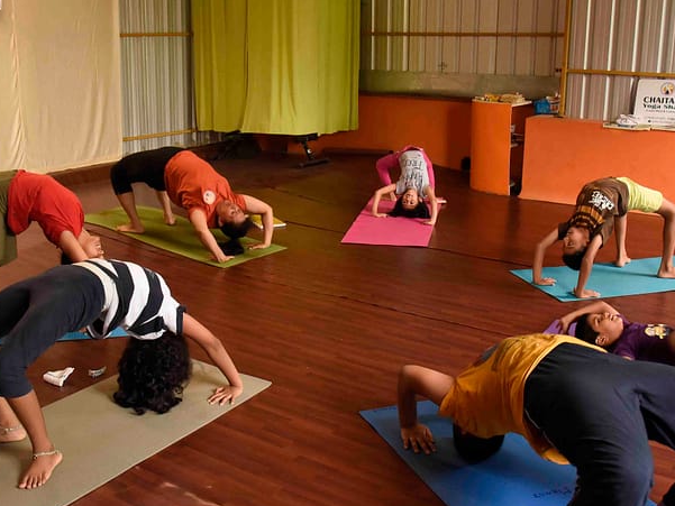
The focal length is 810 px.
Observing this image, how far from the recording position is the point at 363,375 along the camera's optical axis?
14.1 ft

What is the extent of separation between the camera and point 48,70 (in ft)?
28.0

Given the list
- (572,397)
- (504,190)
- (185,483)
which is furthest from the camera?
(504,190)

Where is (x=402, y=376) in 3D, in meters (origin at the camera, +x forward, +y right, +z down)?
(3.38, 0.27, 0.51)

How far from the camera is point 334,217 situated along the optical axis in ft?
25.2

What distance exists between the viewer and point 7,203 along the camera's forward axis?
14.8ft

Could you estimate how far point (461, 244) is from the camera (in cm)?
680

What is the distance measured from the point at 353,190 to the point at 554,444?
632 cm

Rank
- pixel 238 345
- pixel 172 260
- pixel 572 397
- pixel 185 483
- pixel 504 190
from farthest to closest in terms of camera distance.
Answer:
pixel 504 190 > pixel 172 260 > pixel 238 345 > pixel 185 483 > pixel 572 397

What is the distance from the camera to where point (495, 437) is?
3319 mm

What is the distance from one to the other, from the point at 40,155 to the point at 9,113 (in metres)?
0.59

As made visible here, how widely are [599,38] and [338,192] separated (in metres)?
3.00

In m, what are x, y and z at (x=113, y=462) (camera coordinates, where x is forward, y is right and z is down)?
(3.36, -0.94, 0.88)

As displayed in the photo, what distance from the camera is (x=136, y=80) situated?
981 centimetres

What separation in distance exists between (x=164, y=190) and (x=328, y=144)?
16.2 ft

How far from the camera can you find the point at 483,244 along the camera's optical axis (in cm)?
681

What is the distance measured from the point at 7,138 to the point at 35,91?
608 mm

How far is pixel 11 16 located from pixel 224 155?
3.50m

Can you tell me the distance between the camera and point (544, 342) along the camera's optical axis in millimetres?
2836

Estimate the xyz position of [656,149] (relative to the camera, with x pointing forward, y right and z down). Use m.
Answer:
(7.69, 2.95, -0.96)

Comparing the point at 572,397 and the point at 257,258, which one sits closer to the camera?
the point at 572,397

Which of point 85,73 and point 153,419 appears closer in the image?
point 153,419

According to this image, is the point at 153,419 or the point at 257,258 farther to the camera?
the point at 257,258
